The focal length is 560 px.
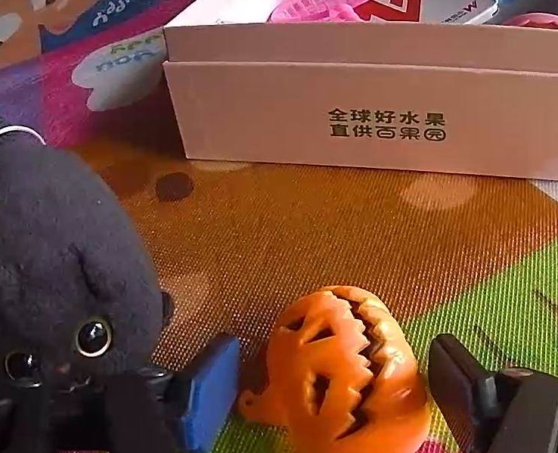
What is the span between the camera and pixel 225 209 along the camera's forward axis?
240mm

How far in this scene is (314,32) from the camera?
0.214m

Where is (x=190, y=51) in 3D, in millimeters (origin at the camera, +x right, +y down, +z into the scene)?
(-39, -76, 236)

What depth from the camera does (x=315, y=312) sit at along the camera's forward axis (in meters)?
0.139

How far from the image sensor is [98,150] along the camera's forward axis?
0.980ft

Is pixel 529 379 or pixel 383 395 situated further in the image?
pixel 383 395

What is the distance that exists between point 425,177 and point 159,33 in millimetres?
292

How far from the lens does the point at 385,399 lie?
0.132m

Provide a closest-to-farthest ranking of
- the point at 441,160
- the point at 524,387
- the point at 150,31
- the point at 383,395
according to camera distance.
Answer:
the point at 524,387 → the point at 383,395 → the point at 441,160 → the point at 150,31

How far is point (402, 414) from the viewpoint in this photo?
13.2 cm

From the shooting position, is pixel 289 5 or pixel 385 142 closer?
pixel 385 142

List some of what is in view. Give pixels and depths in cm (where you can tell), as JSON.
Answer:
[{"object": "red-and-white packet", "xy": [430, 1], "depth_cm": 27.5}, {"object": "orange toy pumpkin", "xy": [346, 382], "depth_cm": 13.4}, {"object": "pink basket", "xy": [324, 1]}, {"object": "pink cardboard box", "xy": [400, 124], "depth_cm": 22.7}]

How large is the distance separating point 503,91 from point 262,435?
0.153 m

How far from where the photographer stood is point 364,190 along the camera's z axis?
9.34 inches

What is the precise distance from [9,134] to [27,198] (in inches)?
1.37

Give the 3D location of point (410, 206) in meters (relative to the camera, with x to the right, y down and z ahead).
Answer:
(0.053, -0.008, 0.225)

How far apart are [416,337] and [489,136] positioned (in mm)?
95

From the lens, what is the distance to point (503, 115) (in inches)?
8.26
